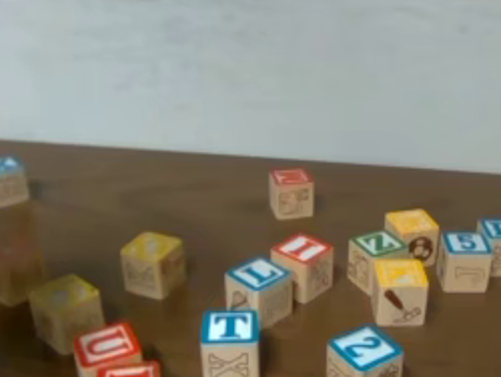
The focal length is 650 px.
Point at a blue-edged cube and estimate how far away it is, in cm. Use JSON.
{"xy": [231, 327], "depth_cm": 34.8}
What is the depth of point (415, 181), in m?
0.591
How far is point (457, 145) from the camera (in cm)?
60.4
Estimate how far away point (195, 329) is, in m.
0.396
